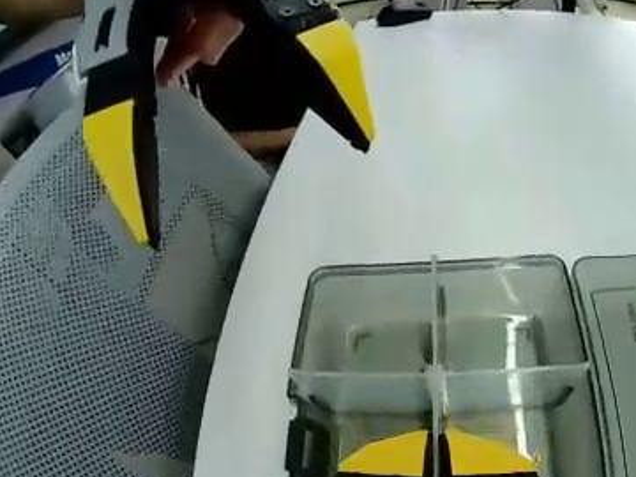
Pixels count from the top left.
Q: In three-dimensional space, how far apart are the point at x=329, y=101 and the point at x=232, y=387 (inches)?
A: I'd say 6.4 in.
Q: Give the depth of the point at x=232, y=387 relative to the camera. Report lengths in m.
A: That's 0.203 m.
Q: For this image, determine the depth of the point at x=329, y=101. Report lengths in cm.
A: Estimated at 12.2 cm.
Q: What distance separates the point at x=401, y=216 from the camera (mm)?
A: 248 mm, roughly.
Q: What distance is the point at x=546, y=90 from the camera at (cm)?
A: The point at x=546, y=90 sits about 31.0 cm away.
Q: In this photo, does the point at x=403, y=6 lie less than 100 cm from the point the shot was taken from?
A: yep
